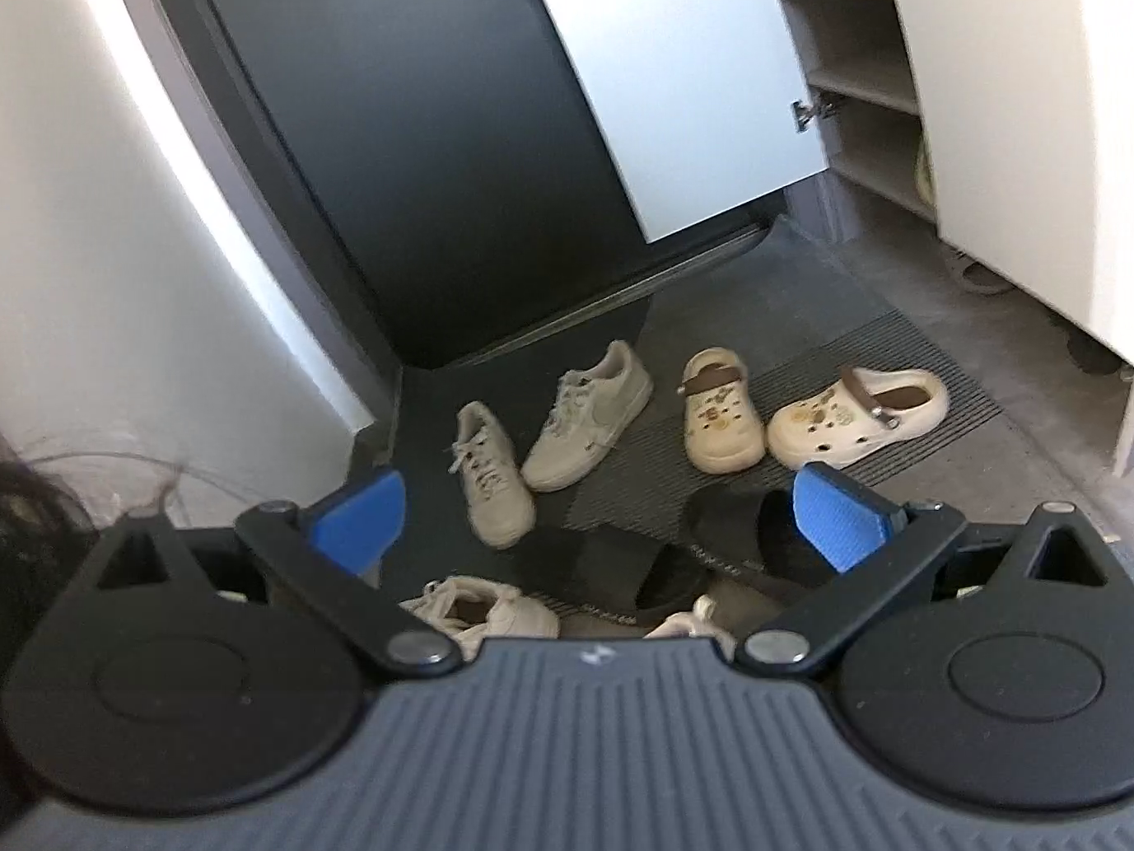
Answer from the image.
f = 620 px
The real width of the clogs is roughly 10.2 centimetres.
The slides sit 69.0 centimetres from the camera.
The clogs have a depth from the camera of 82.2 centimetres.
The camera's distance to the open shoe cabinet comes out to 83.4 centimetres.
